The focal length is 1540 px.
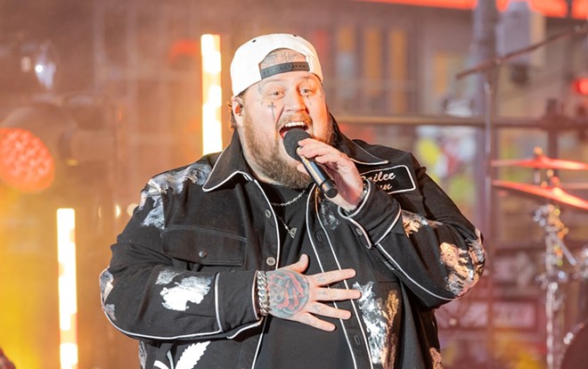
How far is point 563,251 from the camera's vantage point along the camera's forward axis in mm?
8109

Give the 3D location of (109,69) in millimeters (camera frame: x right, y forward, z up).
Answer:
(-1896, 15805, 1174)

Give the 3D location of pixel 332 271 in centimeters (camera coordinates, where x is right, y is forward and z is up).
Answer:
(9, 344, -19)

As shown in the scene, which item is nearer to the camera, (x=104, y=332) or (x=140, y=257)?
(x=140, y=257)

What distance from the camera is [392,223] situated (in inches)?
130

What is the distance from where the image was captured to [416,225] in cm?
344

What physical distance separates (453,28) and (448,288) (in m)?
28.3

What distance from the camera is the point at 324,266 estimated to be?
350 centimetres

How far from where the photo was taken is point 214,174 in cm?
378

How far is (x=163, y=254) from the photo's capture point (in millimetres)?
3520

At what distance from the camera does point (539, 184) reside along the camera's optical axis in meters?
8.34

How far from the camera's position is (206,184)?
372 cm

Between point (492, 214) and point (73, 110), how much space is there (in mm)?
2611

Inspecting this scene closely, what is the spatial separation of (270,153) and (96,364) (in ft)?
10.2

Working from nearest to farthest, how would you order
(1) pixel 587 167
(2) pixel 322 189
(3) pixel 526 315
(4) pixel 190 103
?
(2) pixel 322 189
(1) pixel 587 167
(3) pixel 526 315
(4) pixel 190 103

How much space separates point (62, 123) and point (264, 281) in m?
3.55

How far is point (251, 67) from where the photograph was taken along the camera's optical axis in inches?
151

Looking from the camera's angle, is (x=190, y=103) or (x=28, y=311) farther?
(x=190, y=103)

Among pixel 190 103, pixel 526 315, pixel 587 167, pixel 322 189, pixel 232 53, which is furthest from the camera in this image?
pixel 190 103

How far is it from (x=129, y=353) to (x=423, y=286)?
3.48 m

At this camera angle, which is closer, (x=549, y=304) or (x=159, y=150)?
(x=549, y=304)

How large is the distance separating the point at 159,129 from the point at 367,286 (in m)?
25.3

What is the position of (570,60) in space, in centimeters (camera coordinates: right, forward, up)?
(519, 2894, 233)
